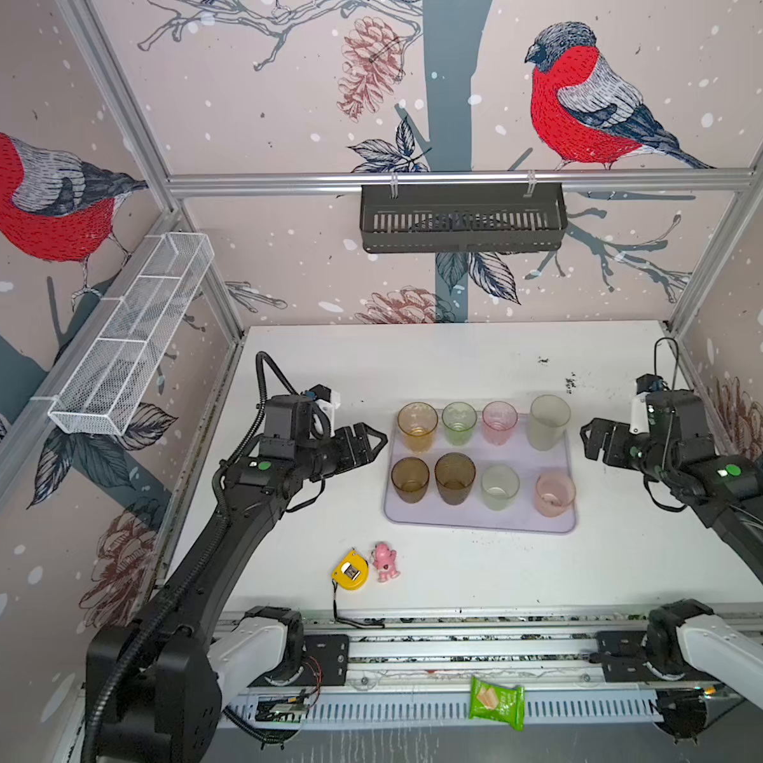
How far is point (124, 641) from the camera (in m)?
0.394
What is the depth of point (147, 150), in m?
0.873
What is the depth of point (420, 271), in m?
1.134
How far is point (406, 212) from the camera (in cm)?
95.7
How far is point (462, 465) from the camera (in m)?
0.873
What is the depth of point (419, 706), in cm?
70.8
